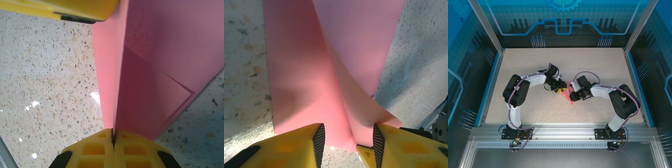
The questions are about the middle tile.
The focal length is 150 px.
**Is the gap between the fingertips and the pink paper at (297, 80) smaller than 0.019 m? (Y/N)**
N

